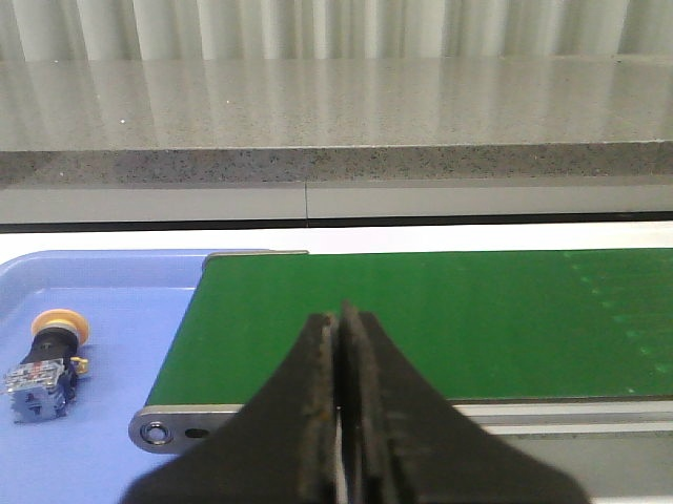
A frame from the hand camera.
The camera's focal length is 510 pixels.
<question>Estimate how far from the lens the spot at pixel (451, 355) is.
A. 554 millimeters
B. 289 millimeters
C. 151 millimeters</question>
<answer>B</answer>
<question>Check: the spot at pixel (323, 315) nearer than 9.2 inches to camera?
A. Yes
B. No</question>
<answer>A</answer>
